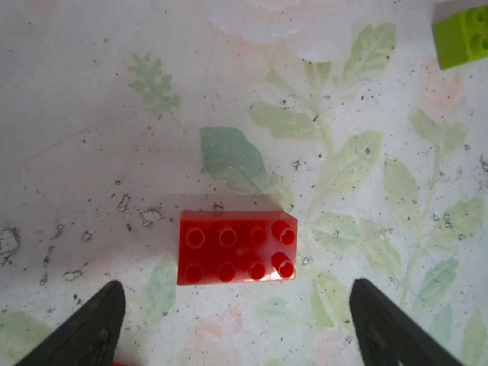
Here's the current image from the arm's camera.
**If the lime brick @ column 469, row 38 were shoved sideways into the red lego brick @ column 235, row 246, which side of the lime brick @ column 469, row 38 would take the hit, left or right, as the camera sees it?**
Left.

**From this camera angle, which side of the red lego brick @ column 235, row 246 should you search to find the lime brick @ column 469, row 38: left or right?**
Right.

